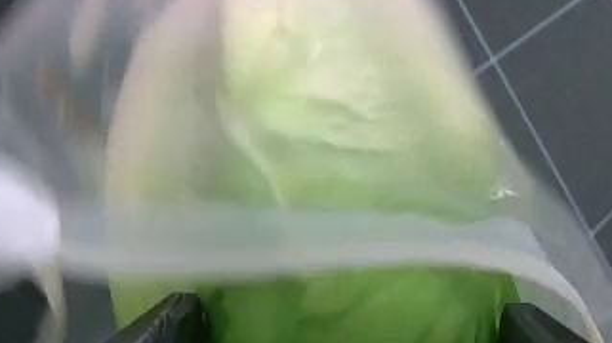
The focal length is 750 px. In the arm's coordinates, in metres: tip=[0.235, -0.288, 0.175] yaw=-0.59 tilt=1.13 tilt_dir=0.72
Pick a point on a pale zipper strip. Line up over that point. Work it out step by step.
Pale zipper strip: at (273, 239)
Going straight down, the gripper lands at: (352, 316)
Offset right in the picture ≈ -0.019 m
Offset up in the picture ≈ 0.014 m
Picture right, in the arm's axes = (cos(yaw), sin(yaw)) = (cos(-0.59), sin(-0.59)) = (0.831, -0.556)
Picture up, in the arm's axes = (-sin(yaw), cos(yaw)) = (0.556, 0.831)
Move = offset right × picture right + offset up × picture up = -0.019 × (0.831, -0.556) + 0.014 × (0.556, 0.831) = (-0.008, 0.022) m
Goal = tip + move = (0.235, -0.288) + (-0.008, 0.022) = (0.227, -0.266) m
Distance to move = √((-0.008)² + 0.022²) = 0.023 m
Lined up to begin with (within 0.02 m)? 0.023 ≥ 0.02, so no
